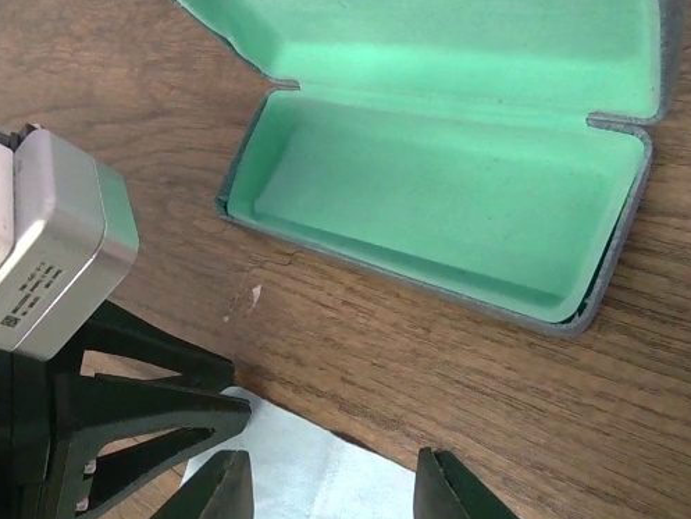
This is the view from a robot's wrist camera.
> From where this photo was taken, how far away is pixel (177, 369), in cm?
Around 20.5 cm
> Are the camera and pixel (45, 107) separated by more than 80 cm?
Nope
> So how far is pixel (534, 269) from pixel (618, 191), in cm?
Around 3.4 cm
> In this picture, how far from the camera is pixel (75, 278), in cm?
Around 12.0 cm
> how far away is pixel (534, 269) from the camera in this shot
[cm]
Around 18.2 cm
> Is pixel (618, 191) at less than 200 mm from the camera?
Yep
